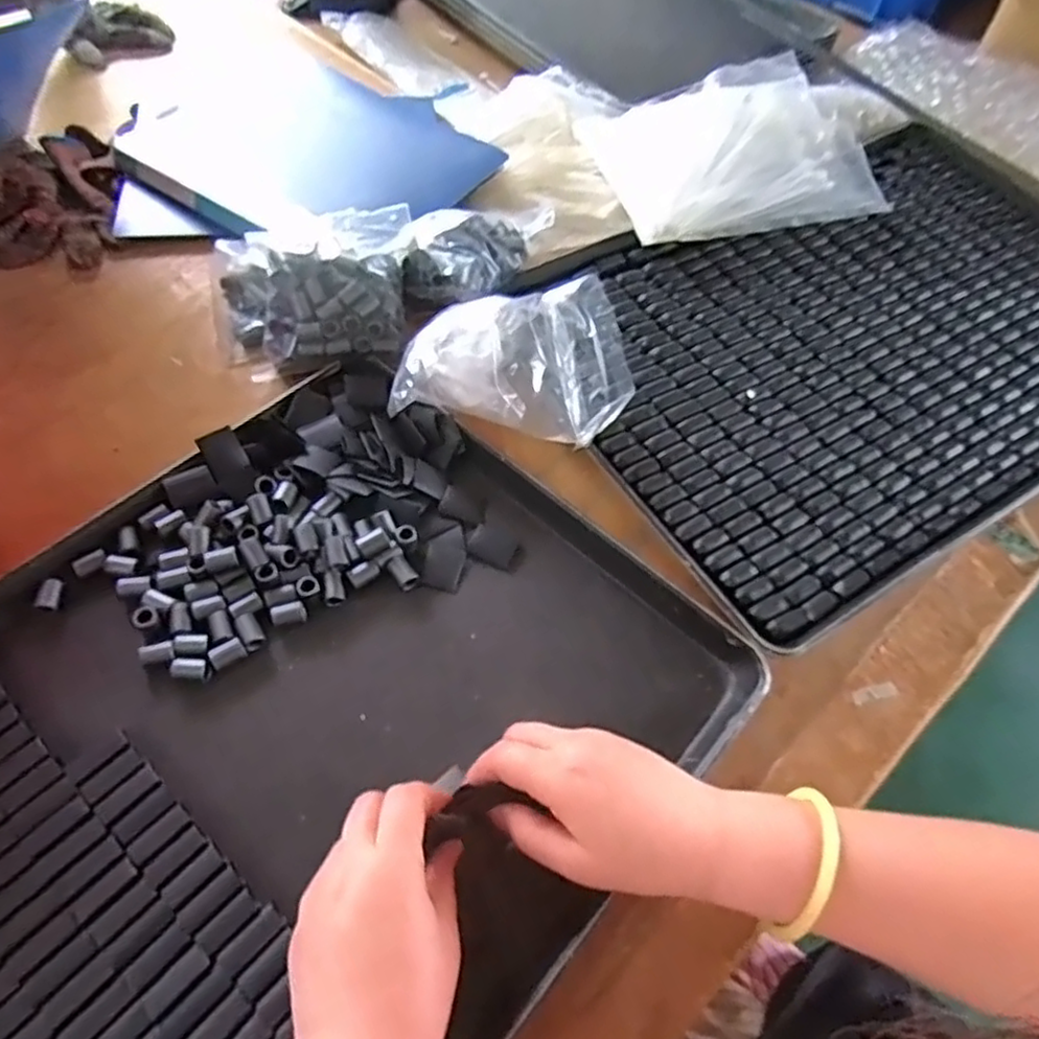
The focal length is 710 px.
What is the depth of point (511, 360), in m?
0.496
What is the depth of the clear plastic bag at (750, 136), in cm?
71.7
